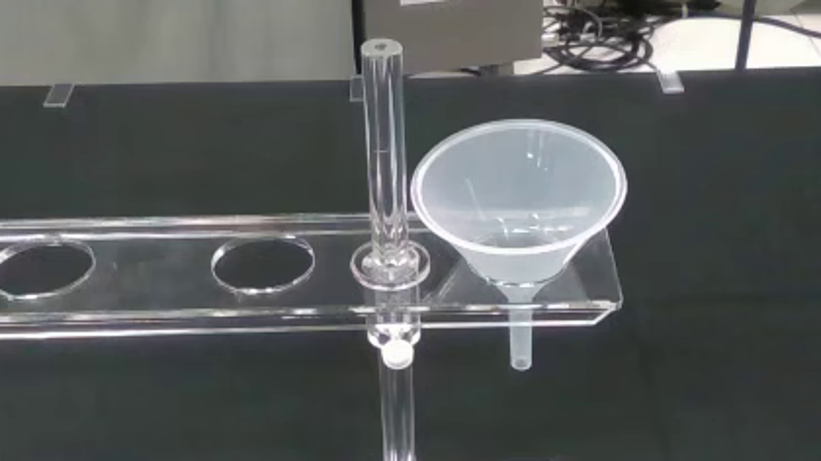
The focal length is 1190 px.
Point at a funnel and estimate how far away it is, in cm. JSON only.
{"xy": [518, 213], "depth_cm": 53.1}
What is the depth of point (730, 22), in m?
2.513
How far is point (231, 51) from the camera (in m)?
1.956
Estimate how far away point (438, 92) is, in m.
1.033
